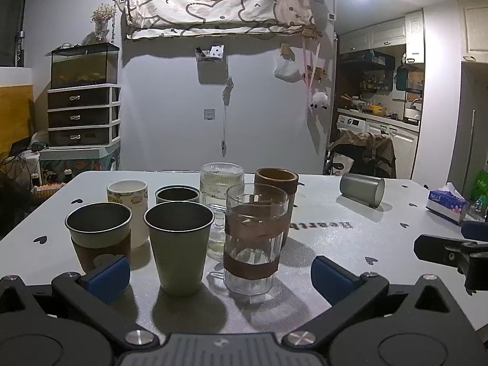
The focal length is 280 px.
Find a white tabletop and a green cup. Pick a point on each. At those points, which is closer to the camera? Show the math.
White tabletop: pixel (331, 249), depth ≈ 44.8 cm
Green cup: pixel (179, 250), depth ≈ 29.8 cm
Depths: 29.8 < 44.8
Answer: green cup
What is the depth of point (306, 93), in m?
1.323
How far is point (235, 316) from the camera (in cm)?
30.5
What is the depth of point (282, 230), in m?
0.324
